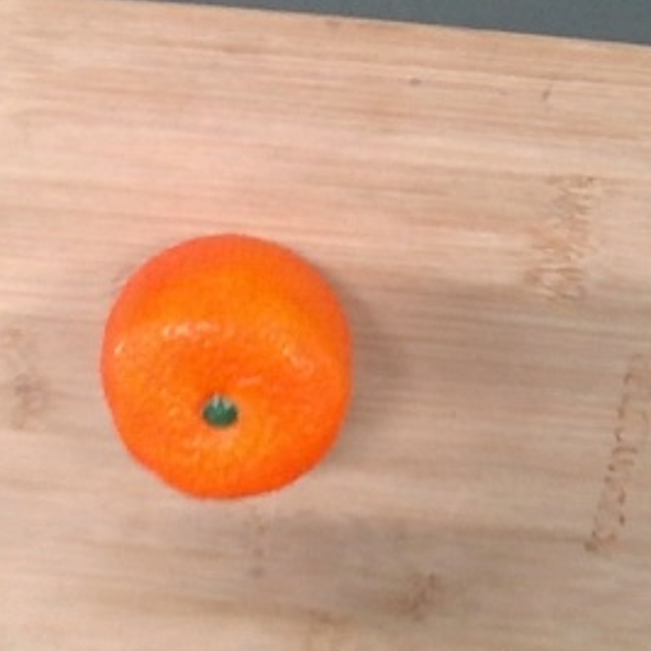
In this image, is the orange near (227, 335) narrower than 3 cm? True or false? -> False
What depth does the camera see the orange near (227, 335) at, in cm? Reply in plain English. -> Its depth is about 22.9 cm.
